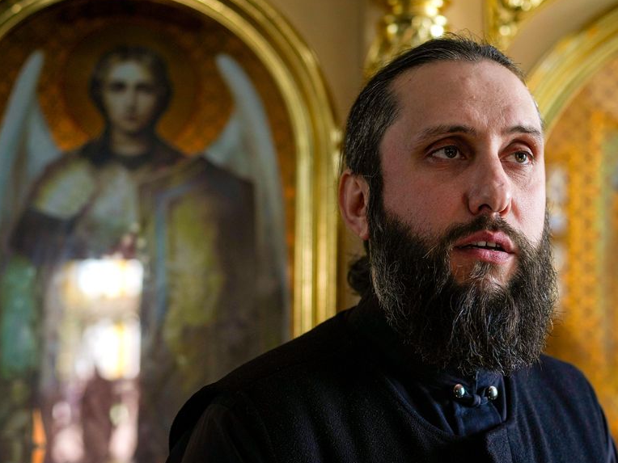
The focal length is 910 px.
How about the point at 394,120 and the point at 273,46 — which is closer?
the point at 394,120

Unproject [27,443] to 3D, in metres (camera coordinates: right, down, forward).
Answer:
(-0.86, 0.65, 2.78)

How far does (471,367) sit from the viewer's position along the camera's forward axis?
164 centimetres

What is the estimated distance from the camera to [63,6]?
287 centimetres

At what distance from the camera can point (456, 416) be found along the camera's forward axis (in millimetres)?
1632

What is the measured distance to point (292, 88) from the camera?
297 centimetres

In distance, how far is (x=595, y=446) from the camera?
183cm

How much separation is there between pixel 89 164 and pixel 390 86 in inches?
55.5

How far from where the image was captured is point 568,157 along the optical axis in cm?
306

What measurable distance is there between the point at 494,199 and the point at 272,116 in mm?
1554

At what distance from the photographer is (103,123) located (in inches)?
114

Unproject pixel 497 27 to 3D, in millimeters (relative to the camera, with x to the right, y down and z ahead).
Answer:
(625, -677, 3002)

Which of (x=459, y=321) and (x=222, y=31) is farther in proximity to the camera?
(x=222, y=31)

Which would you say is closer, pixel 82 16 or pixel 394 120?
pixel 394 120

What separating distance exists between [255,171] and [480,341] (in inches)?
58.5

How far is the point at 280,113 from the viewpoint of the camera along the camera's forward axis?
117 inches

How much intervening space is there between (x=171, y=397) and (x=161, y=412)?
0.18 feet

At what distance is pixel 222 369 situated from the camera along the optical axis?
2.90 m

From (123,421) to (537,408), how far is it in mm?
1483

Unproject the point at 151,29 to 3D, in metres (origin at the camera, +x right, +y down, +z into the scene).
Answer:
(-0.51, -0.65, 2.94)

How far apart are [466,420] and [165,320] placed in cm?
146
